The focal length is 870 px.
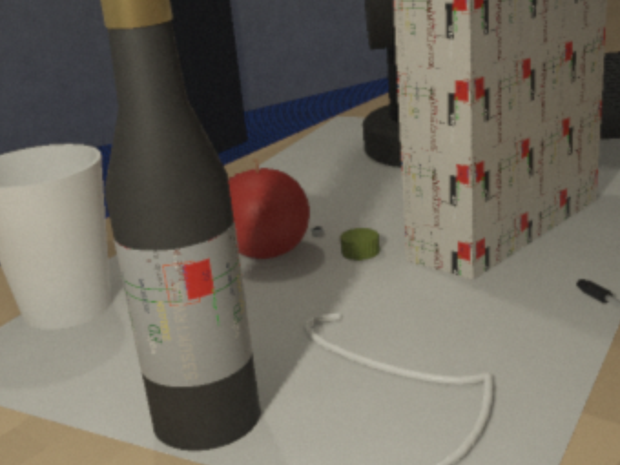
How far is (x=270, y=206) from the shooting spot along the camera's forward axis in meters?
0.628

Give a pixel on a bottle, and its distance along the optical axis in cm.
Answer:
[174,234], 40.1 cm

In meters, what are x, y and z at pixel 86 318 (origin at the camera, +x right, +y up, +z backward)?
(-0.154, -0.059, -0.594)

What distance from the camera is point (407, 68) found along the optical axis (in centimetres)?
57.8

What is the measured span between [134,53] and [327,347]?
0.225 m

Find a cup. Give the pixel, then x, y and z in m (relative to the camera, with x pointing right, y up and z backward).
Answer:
(48,230), at (-0.168, 0.001, -0.554)

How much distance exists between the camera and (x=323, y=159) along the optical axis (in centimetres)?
87.7

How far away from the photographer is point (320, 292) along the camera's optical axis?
60.4 cm

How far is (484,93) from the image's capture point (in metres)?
0.561

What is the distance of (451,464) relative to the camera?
416mm

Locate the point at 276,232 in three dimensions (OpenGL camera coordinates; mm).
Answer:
(-25, 0, -632)

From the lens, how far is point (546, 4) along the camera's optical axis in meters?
0.591

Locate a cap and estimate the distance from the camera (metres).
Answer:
[360, 243], 0.642 metres

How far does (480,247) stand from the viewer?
598mm

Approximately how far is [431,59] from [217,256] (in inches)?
8.89
